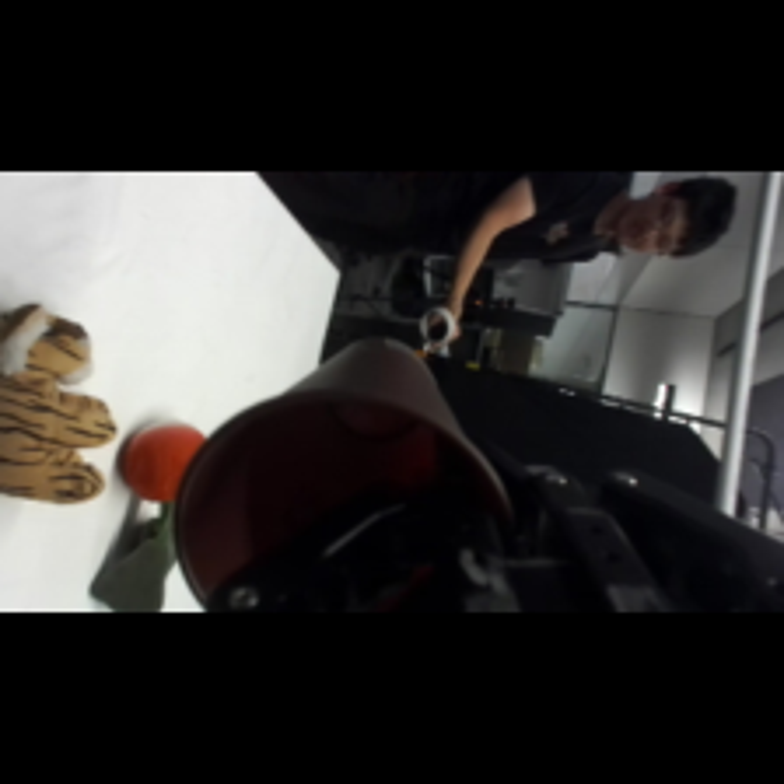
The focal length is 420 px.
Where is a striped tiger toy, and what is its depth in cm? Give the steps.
Position in the image: (43, 425)
Opposite edges: (57, 320), (57, 502)
Size in the image = 502 - 320 = 182 px
Actual size ≈ 12.3 cm
Depth = focal length * actual size / size in the image = 420 * 12.3 / 182 = 28.4 cm
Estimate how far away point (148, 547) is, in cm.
40.4
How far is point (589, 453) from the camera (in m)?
1.256
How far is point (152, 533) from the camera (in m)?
0.423
